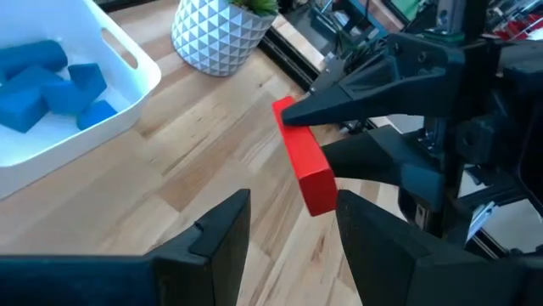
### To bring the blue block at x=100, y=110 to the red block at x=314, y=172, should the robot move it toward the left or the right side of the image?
right

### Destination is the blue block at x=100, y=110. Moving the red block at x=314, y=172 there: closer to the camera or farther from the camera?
farther

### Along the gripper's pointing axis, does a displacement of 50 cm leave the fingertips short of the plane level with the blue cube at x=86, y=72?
no

